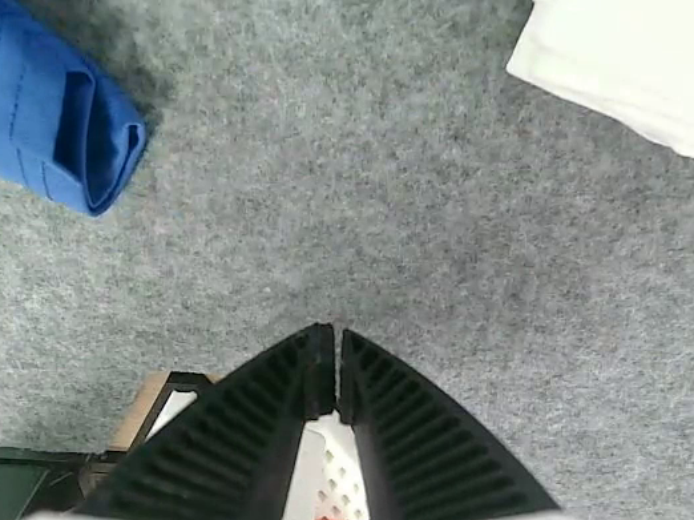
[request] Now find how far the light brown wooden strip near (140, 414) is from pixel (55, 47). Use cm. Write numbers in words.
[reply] Sixteen centimetres
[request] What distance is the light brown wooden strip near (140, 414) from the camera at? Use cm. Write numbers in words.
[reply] Twenty-six centimetres
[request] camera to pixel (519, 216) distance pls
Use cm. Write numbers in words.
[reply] Twenty centimetres
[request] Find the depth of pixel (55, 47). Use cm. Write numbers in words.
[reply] Sixteen centimetres
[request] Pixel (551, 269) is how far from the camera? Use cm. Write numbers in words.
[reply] Twenty centimetres
